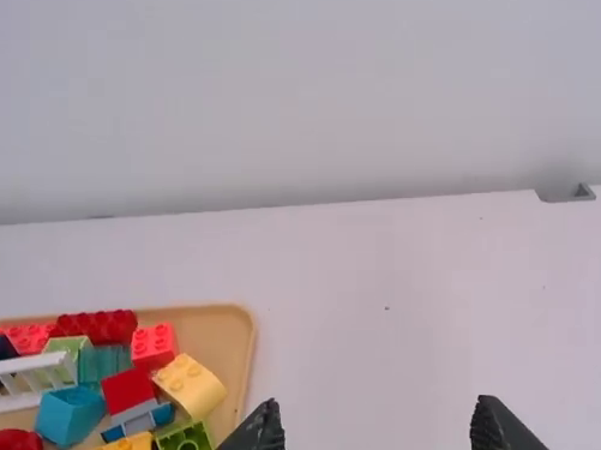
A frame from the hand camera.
the green block located at (184, 445) alignment move from the gripper's centerline (cm; positive means right and down): (-12.5, 18.3)
end effector to the teal block located at (72, 412) axial (cm): 17.8
the teal block located at (72, 412) sideways distance from gripper (cm; count right as positive): -21.0
the red block located at (155, 343) lateral offset from the jaws (cm; positive means right): -17.5
jaw tips to the red block located at (155, 343) forward along the approach axis (cm): 24.4
